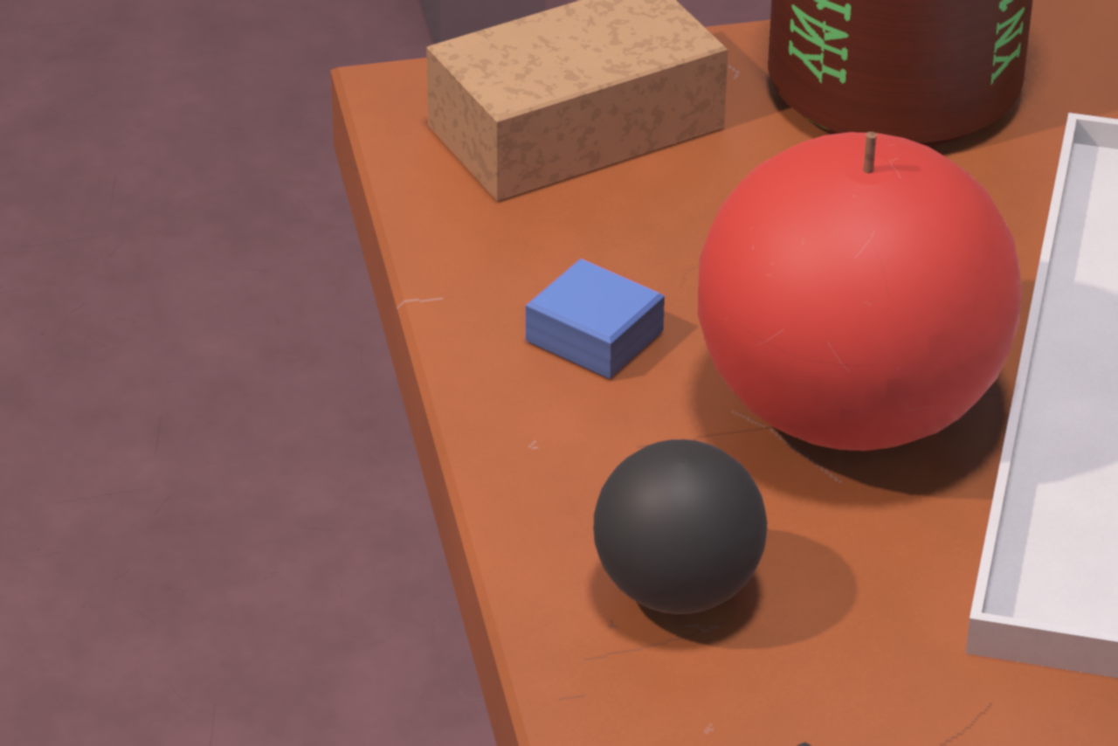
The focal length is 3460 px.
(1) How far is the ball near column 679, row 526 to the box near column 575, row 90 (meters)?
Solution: 0.180
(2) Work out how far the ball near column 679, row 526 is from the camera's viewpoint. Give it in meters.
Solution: 0.772
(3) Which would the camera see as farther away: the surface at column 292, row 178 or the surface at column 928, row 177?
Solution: surface at column 292, row 178
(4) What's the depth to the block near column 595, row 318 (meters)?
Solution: 0.861
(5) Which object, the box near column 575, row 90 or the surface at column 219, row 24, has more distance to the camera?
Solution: surface at column 219, row 24
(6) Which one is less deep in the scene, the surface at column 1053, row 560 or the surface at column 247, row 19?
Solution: surface at column 1053, row 560
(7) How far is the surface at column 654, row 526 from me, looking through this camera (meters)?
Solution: 0.773
